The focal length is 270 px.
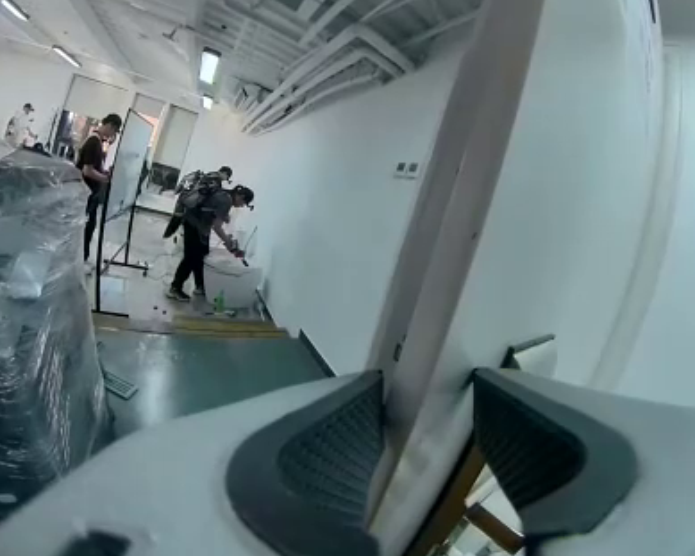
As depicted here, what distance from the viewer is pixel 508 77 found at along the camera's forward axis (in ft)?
0.229

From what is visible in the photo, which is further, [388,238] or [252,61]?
[252,61]

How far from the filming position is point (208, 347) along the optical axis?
1901 mm

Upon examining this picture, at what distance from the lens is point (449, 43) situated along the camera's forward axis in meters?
1.202

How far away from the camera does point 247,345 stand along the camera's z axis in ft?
6.781

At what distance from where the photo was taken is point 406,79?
1474mm

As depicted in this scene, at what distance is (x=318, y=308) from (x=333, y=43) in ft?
6.180

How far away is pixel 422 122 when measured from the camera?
4.414ft

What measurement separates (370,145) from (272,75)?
1955mm

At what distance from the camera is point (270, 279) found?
110.77 inches

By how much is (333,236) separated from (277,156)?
1.742 metres

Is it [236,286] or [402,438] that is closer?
[402,438]

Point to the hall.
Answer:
(209, 236)

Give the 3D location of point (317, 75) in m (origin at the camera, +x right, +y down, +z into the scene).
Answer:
(-0.352, -1.745, 2.032)

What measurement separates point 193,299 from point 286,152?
1794mm

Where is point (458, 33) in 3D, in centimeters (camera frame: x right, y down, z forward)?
(59.1, -149.3, 114.7)

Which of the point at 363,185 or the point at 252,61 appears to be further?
the point at 252,61

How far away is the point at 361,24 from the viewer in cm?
120.4
